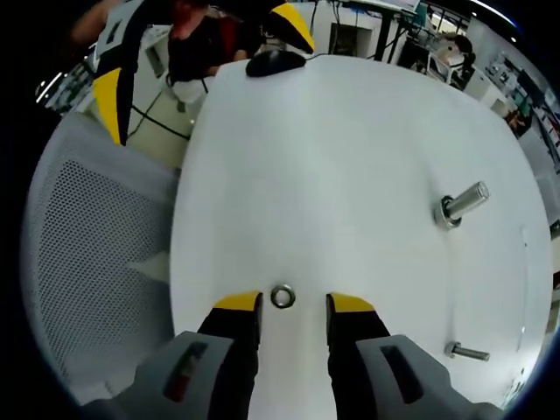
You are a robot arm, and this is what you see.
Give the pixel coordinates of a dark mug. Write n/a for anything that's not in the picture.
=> n/a
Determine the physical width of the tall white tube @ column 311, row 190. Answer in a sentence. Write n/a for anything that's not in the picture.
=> n/a
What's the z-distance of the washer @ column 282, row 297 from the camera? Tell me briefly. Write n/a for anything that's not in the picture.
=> Maybe 13.1 centimetres.
